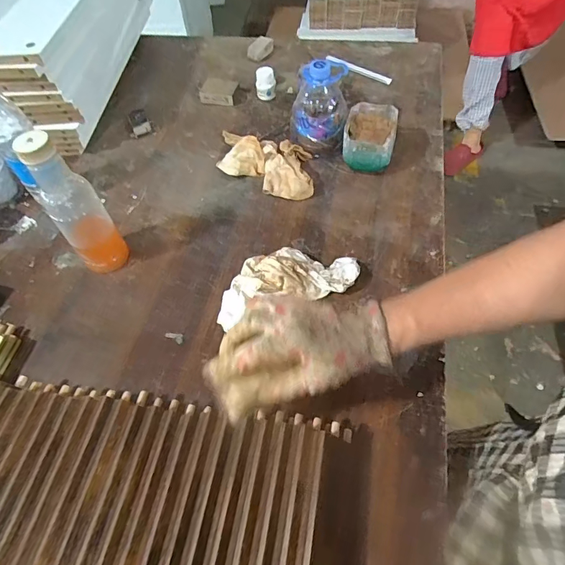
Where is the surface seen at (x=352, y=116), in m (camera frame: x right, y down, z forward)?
(0.112, -0.266, 0.660)

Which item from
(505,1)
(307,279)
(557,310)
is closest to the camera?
(557,310)

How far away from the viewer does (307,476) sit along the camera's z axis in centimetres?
37.4

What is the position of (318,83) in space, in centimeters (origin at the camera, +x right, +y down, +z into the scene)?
(5.3, -29.8, 61.7)

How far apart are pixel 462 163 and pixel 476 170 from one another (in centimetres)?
9.1

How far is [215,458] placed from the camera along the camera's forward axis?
1.297 feet

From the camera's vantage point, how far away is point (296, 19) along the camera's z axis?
2034 mm

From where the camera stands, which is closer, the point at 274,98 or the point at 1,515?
the point at 1,515

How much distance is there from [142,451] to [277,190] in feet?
1.334

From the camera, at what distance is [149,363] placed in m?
0.502

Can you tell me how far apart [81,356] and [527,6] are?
5.489 ft

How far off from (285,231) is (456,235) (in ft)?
3.903

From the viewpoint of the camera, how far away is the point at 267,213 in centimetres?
63.2

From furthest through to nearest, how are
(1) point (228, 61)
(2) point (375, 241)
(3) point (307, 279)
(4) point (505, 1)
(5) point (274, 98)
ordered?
1. (4) point (505, 1)
2. (1) point (228, 61)
3. (5) point (274, 98)
4. (2) point (375, 241)
5. (3) point (307, 279)

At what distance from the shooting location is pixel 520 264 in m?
0.341

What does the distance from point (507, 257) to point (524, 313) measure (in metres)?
0.049

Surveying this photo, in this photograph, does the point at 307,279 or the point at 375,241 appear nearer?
the point at 307,279

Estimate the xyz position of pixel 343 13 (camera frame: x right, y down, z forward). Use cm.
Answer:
(25.5, -113.1, 173.1)

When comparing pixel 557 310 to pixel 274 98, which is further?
pixel 274 98

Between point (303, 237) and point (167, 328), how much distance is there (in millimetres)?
227

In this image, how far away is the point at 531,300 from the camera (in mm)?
338

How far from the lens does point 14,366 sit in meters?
0.508

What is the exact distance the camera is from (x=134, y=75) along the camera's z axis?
0.884 m
